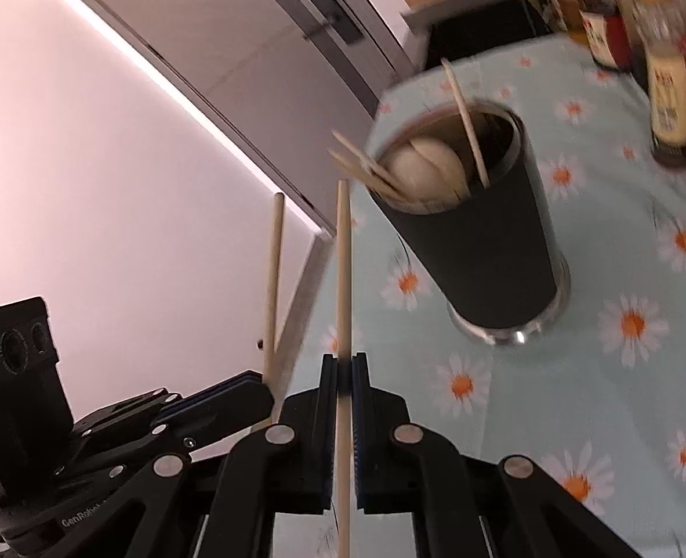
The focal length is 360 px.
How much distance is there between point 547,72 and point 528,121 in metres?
0.14

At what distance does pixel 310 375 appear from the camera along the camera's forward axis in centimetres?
38.8

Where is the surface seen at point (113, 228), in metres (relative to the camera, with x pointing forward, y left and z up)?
(1.178, 0.899, 0.197)

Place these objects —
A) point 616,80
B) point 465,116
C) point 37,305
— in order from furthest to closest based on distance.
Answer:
point 616,80 → point 465,116 → point 37,305

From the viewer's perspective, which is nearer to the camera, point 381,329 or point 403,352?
point 403,352

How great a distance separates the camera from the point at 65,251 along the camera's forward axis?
101.5cm

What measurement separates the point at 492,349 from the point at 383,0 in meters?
1.12

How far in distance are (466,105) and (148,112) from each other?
154.1 cm

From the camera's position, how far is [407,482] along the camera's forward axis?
68mm

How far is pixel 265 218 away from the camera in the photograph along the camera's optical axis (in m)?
1.78

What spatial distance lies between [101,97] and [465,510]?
1.67 m

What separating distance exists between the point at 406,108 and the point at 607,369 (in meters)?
0.55

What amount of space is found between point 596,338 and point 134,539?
0.30m

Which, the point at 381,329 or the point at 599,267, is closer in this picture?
the point at 599,267

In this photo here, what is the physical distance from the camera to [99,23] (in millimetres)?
989

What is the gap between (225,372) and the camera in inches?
61.08

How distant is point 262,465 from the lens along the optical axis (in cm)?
6.8

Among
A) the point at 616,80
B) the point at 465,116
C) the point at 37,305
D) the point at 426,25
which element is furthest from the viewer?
the point at 426,25

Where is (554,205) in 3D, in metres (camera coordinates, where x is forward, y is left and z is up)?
(0.314, -0.217, 0.075)

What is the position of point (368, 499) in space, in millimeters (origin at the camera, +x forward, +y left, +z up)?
(65, -5, -46)

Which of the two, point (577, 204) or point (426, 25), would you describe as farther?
point (426, 25)

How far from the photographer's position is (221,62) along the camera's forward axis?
1.21 meters

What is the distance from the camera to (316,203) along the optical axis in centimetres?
186.9
